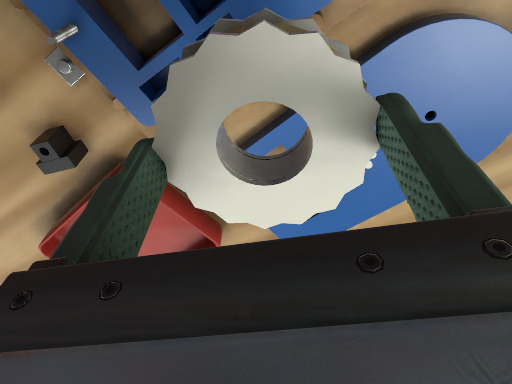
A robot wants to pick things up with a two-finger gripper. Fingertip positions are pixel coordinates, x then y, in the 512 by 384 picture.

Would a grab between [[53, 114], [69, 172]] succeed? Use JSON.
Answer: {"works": true}

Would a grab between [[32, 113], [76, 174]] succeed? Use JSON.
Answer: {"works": true}

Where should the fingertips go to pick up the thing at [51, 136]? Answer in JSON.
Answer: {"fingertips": [[30, 121], [93, 167]]}

